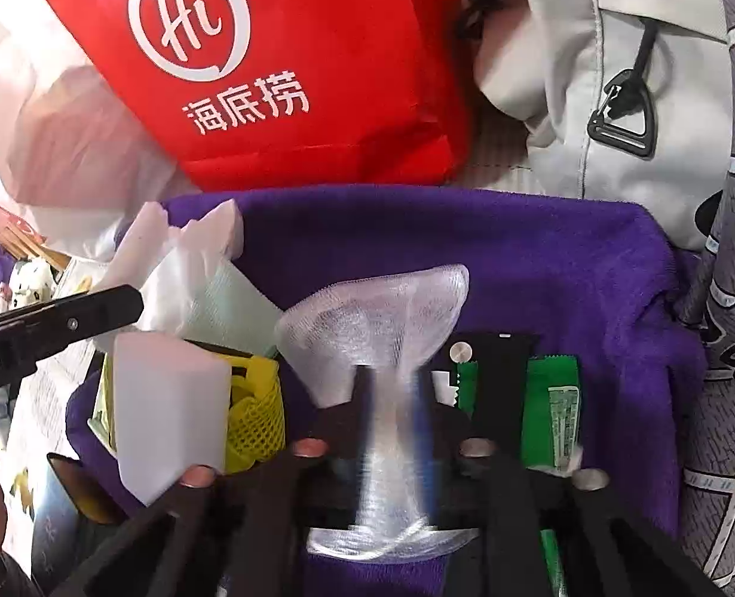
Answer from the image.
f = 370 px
Is the surface at (x=645, y=52) less than 0.07 meters out from the lens?
no
From the camera, how far is the purple towel at (x=535, y=259), in m?
Around 0.165 meters.
The surface at (x=407, y=51) vs the surface at (x=674, y=418): how much deeper into the scene is the first, in m?
Just about 0.038 meters.
From the camera's point of view, which is nearer: the surface at (x=640, y=67) or the surface at (x=455, y=526)?
It looks like the surface at (x=455, y=526) is nearer.
I need the depth offset of the surface at (x=151, y=261) relative to the surface at (x=625, y=242), please. Answer in m.
Close to 0.040 meters.
What distance is there between the purple towel at (x=535, y=259) and the surface at (x=151, y=261), in m?
I'd say 0.197 meters.
